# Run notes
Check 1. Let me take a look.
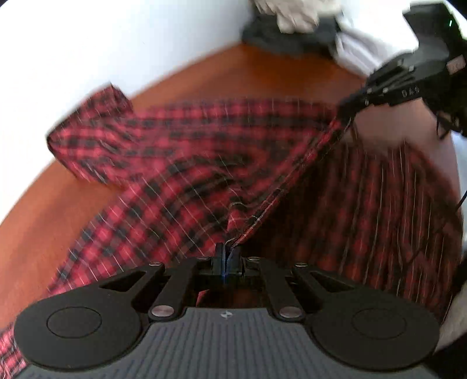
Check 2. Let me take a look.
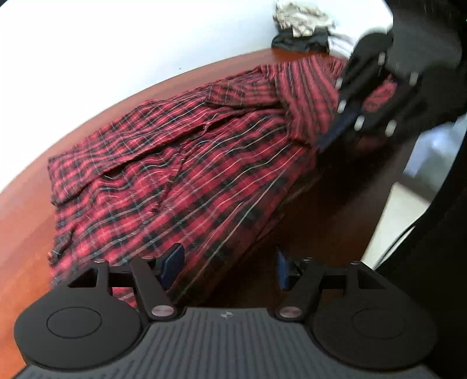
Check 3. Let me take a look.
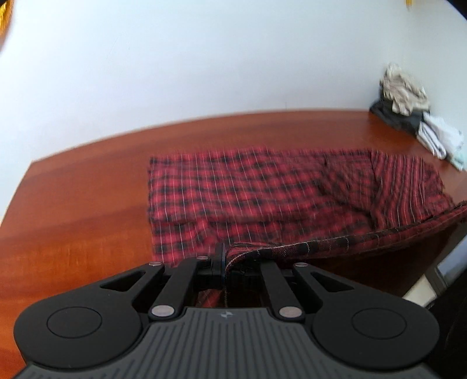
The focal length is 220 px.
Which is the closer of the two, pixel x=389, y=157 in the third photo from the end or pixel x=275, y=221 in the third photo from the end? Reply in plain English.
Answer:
I'd say pixel x=275, y=221 in the third photo from the end.
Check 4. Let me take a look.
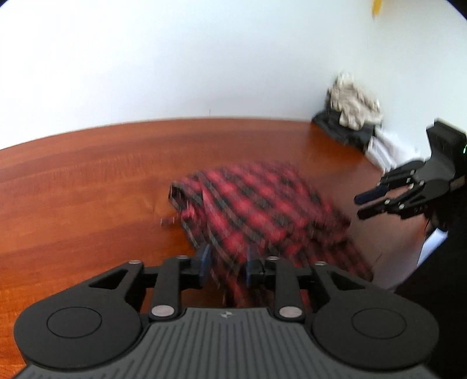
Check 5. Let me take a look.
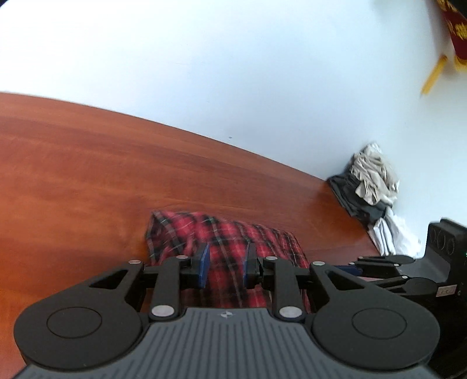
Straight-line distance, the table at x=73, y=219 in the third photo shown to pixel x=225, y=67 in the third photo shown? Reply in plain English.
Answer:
Just about 57.6 centimetres.
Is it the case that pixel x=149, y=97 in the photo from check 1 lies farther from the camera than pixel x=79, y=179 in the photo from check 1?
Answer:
yes
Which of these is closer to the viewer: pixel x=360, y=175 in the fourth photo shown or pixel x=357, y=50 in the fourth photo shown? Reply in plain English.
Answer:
Pixel x=360, y=175 in the fourth photo shown is nearer.
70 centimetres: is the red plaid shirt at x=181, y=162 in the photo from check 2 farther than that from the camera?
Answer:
no
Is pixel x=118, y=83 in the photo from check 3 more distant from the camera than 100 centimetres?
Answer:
no
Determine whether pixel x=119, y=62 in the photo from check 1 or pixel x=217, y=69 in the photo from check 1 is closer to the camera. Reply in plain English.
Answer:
That would be pixel x=119, y=62 in the photo from check 1.
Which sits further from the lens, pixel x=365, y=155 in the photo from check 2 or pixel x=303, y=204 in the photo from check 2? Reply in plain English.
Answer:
It would be pixel x=365, y=155 in the photo from check 2.
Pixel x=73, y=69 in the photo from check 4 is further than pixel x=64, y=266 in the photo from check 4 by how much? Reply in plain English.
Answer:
Roughly 14.2 centimetres farther from the camera.
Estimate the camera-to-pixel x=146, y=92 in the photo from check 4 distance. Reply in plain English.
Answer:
It's 48.2 centimetres away.
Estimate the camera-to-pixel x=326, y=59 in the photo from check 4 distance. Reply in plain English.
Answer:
Depth: 71.3 centimetres.
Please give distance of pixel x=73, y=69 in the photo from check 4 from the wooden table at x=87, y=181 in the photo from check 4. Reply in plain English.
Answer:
The distance is about 28.3 centimetres.
